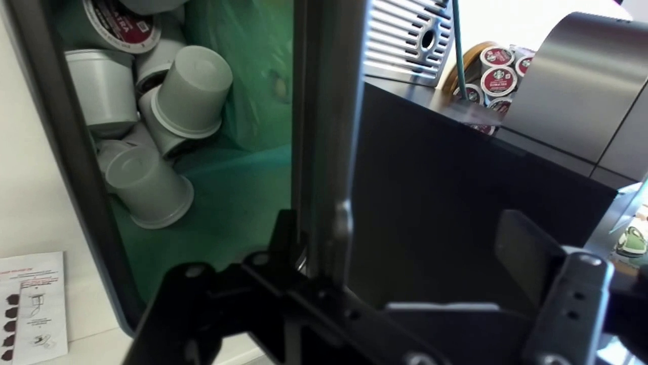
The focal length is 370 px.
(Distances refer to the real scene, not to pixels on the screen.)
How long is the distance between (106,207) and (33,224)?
243mm

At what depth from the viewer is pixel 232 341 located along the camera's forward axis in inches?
18.70

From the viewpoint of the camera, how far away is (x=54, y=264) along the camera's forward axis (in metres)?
0.358

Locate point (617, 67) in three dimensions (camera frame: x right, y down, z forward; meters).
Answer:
(0.241, -0.096, 0.308)

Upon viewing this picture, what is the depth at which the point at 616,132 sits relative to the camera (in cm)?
30.7

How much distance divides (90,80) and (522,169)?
30.8 cm

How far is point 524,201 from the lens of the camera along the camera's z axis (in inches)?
11.24

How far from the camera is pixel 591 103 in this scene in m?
0.318

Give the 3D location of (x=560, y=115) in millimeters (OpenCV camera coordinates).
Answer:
(210, -62, 335)

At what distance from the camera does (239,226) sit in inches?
10.57

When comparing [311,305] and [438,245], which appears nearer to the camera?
[311,305]

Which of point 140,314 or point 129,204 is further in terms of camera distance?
point 129,204

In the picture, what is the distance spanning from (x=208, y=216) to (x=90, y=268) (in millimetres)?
196

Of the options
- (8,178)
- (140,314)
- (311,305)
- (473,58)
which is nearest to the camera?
(311,305)

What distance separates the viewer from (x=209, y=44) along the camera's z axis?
260 millimetres

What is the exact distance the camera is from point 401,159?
36.3 cm

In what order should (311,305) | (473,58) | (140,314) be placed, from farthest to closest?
(473,58), (140,314), (311,305)

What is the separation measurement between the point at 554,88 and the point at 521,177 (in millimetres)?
114

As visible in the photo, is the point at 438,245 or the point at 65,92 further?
the point at 438,245

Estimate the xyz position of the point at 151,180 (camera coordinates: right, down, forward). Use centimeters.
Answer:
(-12.0, -0.3, 25.4)

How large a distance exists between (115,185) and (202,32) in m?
0.122

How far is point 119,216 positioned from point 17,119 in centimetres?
12.5

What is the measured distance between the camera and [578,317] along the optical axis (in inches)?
3.31
